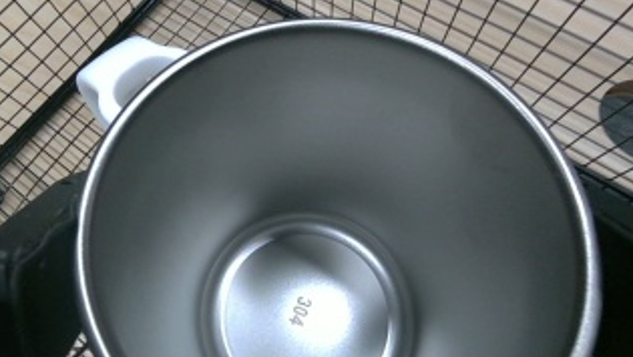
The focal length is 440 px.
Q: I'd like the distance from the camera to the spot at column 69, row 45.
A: 25.9 cm
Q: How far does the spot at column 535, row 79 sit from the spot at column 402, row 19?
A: 8.1 cm
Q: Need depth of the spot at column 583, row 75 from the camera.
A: 25.2 cm
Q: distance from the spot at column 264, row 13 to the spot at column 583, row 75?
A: 18.5 cm
